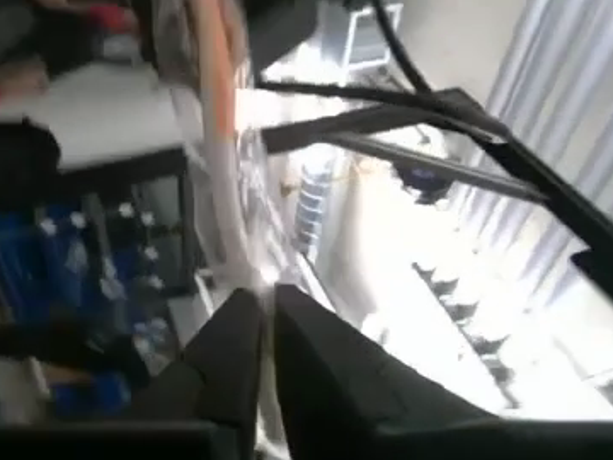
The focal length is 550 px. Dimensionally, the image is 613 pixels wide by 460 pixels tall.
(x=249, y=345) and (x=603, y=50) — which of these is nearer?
(x=249, y=345)

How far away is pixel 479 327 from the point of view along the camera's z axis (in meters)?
2.922

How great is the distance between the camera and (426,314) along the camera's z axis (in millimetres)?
3325

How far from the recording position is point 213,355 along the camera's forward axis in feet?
0.243

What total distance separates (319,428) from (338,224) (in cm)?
415.8

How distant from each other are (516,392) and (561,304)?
21.06 inches

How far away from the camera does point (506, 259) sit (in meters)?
2.694

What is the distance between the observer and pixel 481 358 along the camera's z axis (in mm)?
2964

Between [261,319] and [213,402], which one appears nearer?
[213,402]

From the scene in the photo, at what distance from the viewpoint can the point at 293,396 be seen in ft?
0.278

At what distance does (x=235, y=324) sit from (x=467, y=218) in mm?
2917

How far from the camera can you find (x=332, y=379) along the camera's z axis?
0.070 m

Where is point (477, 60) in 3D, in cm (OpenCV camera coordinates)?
(81.2, -82.2, 279.8)

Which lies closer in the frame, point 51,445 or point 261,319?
point 51,445

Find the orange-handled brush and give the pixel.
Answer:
[213, 96]

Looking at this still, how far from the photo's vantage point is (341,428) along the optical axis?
66 mm

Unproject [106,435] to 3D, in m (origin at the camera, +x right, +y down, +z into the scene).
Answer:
(-0.013, 0.013, 0.034)
